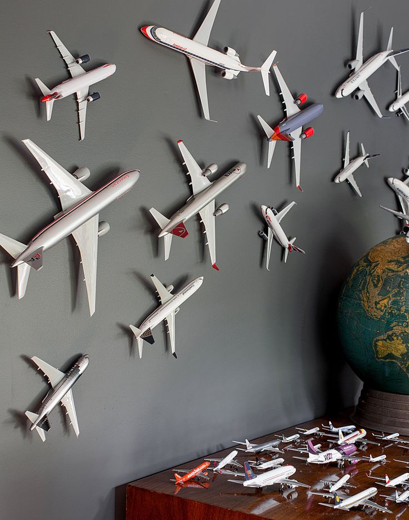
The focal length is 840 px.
Check whether the airplane fuselage near (79, 214) measures more than 0.07 ft from side to side. Reply YES or NO.
Answer:
YES.
Which one's nearer, the white toy airplane near (75, 83) or the model airplane near (198, 203)?
Answer:
the white toy airplane
Let me know the depth of the airplane fuselage near (79, 214). Answer in feet.
Answer:
Close to 5.8 ft.
how long is the airplane wing near (88, 255) actually, not in the image
Answer in feet.
Answer:
Maybe 0.7 ft.
